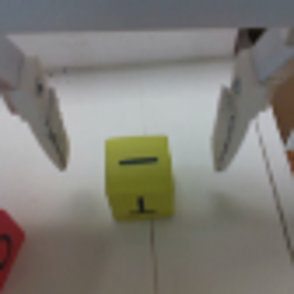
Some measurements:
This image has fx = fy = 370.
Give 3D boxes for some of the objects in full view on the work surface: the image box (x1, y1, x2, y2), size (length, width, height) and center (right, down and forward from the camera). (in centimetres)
- yellow cube: [105, 136, 175, 220], [3.5, 3.4, 3.6], [-0.4, 1.9, 20.7] cm

